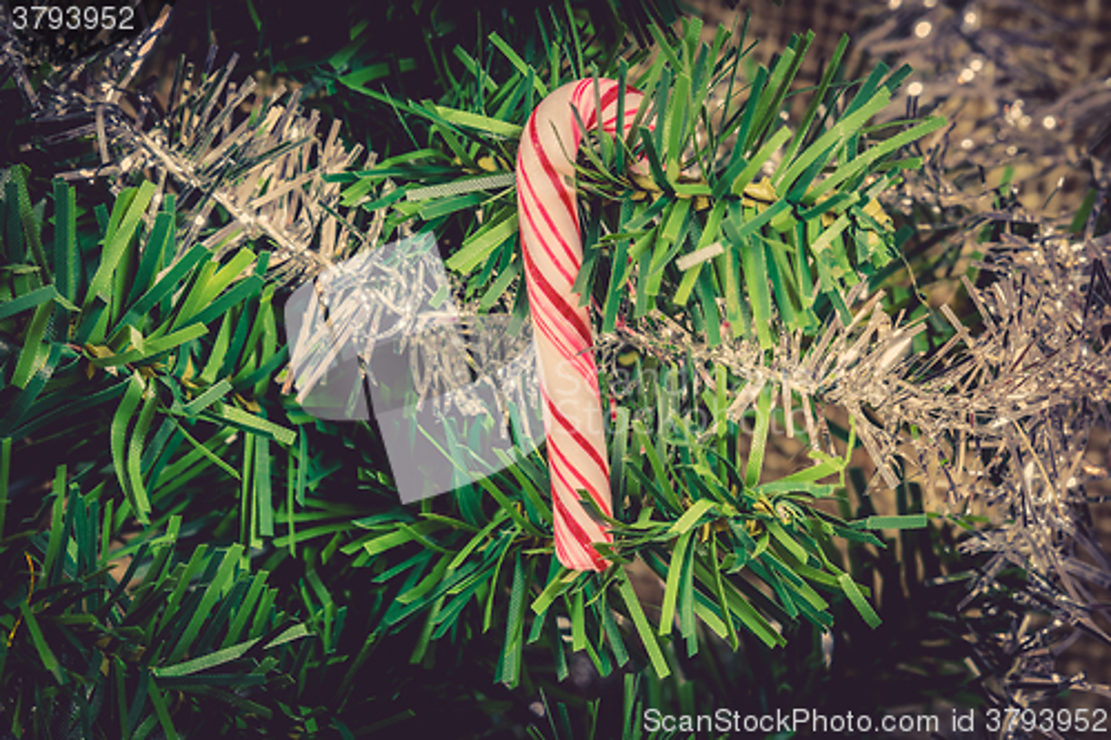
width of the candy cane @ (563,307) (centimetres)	1.5
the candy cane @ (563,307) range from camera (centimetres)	20.7
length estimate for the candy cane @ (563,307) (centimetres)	13.3
